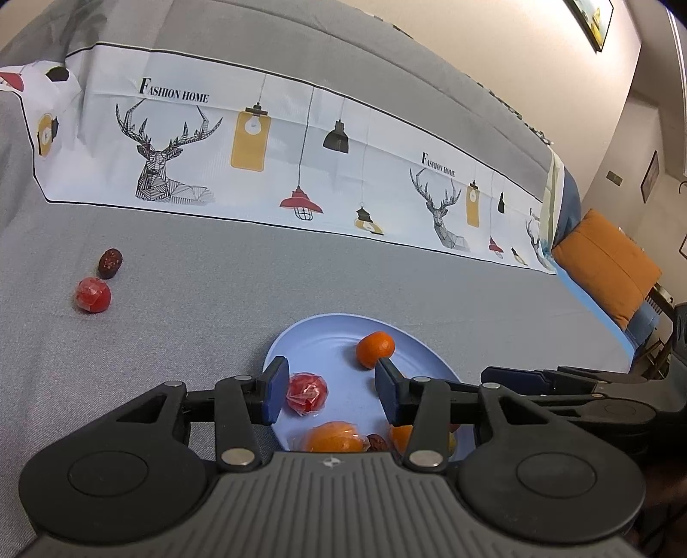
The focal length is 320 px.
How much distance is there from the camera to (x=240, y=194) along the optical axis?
1.613 feet

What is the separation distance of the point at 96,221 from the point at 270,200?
11.23 inches

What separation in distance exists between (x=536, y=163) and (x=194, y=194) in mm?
1178

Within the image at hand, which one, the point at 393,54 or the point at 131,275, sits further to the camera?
the point at 393,54

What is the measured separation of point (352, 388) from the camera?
0.274 meters

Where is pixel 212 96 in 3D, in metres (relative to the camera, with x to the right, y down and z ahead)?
(-0.214, -0.334, 0.456)

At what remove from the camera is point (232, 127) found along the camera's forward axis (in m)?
0.489

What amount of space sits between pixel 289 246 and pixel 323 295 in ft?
0.337

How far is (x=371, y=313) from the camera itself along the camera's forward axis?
38.9 cm

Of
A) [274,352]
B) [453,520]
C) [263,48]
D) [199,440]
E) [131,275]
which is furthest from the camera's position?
[263,48]

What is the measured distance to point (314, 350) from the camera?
0.288 m

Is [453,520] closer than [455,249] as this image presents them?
Yes

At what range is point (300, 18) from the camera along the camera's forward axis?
0.460 meters

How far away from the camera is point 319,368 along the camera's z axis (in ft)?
0.906

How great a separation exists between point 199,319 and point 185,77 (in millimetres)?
437

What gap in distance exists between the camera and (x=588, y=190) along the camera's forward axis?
1.598m

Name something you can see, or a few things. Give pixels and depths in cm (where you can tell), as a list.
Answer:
- loose wrapped red fruit (93, 294): 21.0 cm
- dark date (110, 263): 25.3 cm
- orange cushion (610, 266)

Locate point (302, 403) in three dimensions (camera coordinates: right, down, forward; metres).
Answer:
(-0.024, 0.085, 0.223)
